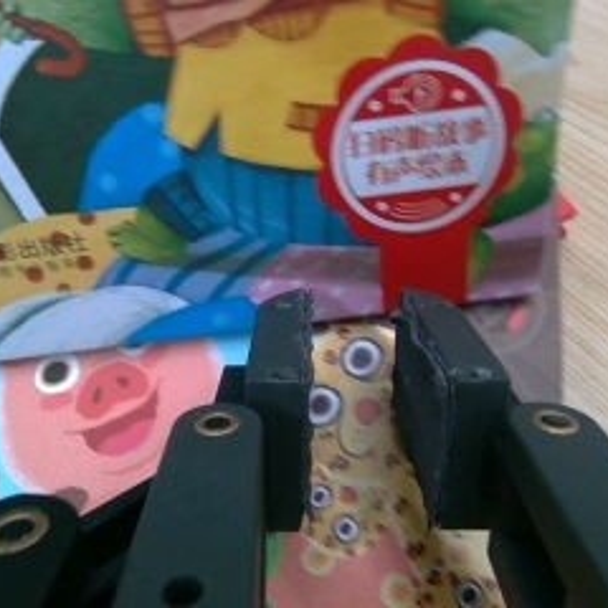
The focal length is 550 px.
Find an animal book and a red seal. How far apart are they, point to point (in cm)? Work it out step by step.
Animal book: at (74, 171), depth ≈ 10.4 cm
Red seal: at (414, 133), depth ≈ 10.1 cm
Offset across the image ≈ 6.4 cm
Depth offset = 10.4 - 10.1 = 0.3 cm
Distance = sqrt(offset across the image^2 + depth offset^2) = sqrt(6.4^2 + 0.3^2) = 6.4 cm
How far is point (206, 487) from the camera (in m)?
0.058
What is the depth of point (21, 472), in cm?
11.0
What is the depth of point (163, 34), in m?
0.091
